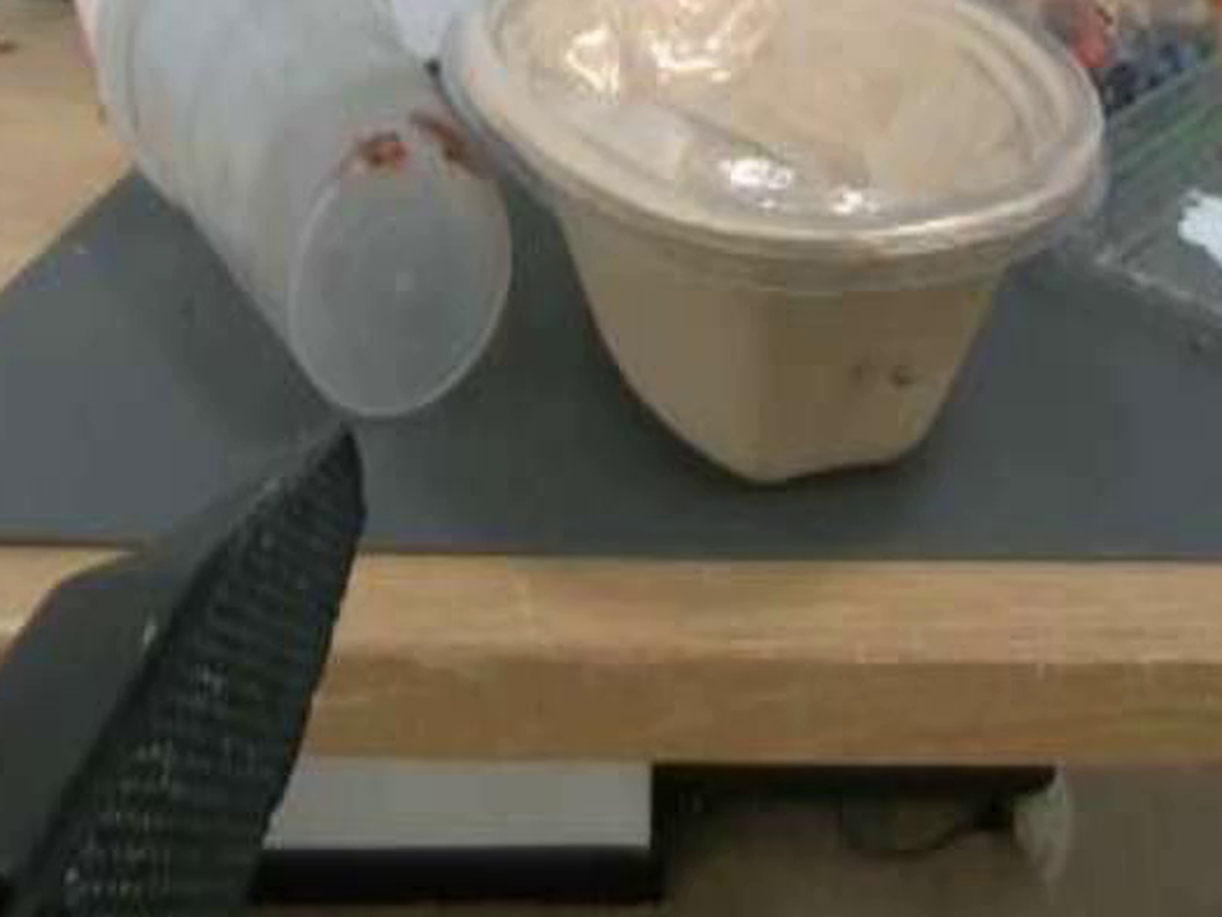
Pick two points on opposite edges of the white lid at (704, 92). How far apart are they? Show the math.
Actual size ≈ 15.7 cm
Edges: (458, 35), (1097, 185)
Size in pixels = √((1097 − 458)² + (185 − 35)²) = 656 px
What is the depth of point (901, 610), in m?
0.26
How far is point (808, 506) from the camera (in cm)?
28.5
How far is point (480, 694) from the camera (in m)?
0.25
